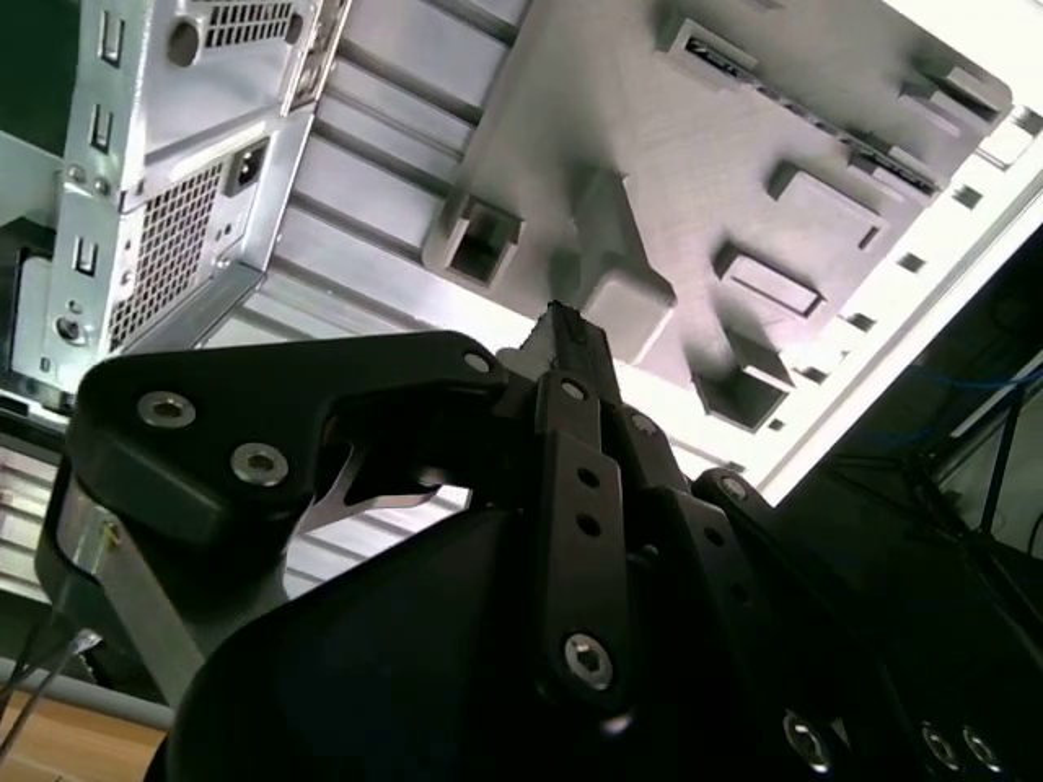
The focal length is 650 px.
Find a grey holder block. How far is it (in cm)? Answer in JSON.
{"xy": [747, 398], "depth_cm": 36.7}
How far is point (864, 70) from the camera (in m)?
0.291
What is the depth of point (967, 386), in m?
1.227
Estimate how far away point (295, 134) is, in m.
0.311
